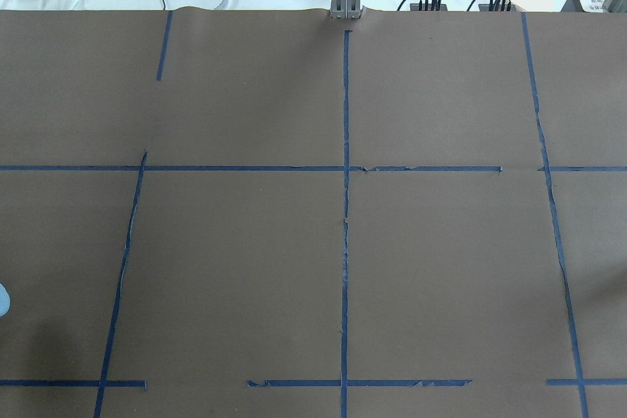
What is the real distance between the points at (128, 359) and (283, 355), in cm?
26.1
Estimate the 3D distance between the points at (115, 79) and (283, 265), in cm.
56.0
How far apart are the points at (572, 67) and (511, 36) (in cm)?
15.0
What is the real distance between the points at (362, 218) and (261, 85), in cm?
37.4
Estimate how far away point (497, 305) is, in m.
0.80
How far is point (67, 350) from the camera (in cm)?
76.8
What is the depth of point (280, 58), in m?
0.99
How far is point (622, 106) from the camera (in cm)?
95.1
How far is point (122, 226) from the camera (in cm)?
85.1
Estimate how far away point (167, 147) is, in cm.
90.6
